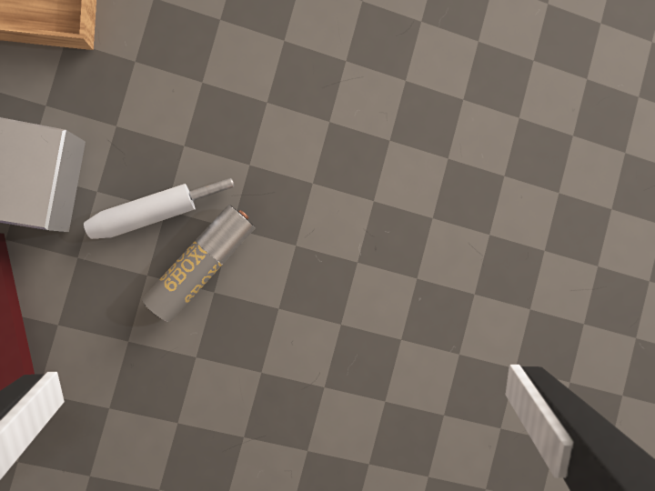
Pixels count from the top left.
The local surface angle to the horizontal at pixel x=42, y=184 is 0 deg.
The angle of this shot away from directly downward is 8 deg.
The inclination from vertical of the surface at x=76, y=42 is 1 deg.
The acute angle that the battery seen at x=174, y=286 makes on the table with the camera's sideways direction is 48 deg.
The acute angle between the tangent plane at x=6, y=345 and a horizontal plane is 0 deg.
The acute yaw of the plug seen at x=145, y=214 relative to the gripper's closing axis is 19 deg.
